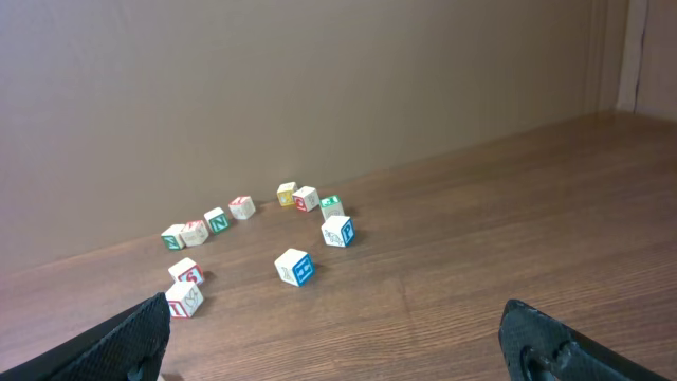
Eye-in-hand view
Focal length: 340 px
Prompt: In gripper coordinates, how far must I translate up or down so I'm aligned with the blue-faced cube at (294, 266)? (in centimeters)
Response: You'd move 17.1cm down.

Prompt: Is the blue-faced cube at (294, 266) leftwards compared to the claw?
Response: Yes

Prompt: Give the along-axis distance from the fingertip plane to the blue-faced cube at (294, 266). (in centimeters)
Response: That'd be 24.8cm.

